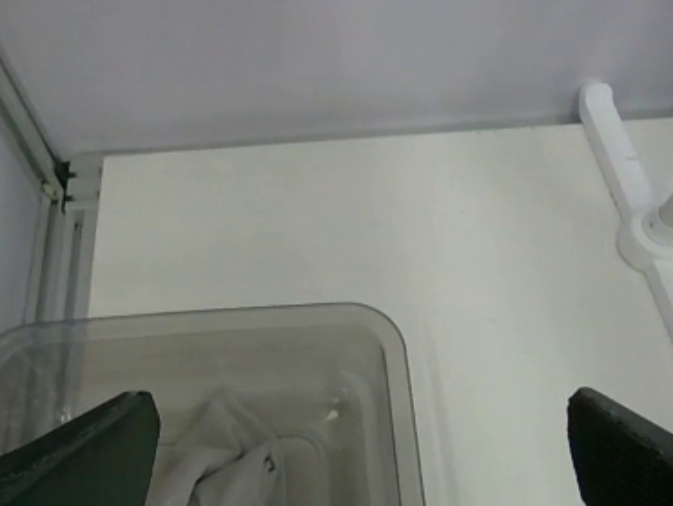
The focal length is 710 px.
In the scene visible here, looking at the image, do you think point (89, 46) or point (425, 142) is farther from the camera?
point (425, 142)

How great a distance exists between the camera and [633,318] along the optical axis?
0.602m

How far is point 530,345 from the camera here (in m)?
0.590

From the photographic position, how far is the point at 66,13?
0.605 meters

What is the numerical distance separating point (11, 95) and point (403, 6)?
355 millimetres

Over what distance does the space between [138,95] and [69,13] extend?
0.320ft

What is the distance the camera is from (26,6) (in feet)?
1.952

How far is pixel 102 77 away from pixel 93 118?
5.4cm

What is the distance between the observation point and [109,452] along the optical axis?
0.122m

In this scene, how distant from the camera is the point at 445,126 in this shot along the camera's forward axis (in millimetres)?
740

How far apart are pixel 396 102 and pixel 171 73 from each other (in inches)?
8.57

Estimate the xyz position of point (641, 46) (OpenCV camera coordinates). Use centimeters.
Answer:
(29.2, -19.8, 68.9)

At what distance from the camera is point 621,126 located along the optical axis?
0.698 metres

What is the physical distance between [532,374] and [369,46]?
32.7cm

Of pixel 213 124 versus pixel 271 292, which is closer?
pixel 271 292

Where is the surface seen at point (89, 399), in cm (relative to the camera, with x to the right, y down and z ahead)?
(-19.7, 11.7, 56.1)

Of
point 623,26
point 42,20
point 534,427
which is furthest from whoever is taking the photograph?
point 623,26

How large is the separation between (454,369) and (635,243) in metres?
0.199

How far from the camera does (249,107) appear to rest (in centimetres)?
70.6

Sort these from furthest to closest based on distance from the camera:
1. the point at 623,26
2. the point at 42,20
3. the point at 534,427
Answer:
the point at 623,26 > the point at 42,20 > the point at 534,427

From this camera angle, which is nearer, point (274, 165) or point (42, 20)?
point (42, 20)

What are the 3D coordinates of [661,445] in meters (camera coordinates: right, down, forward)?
(0.050, 0.029, 0.105)

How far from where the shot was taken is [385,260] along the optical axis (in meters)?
0.643
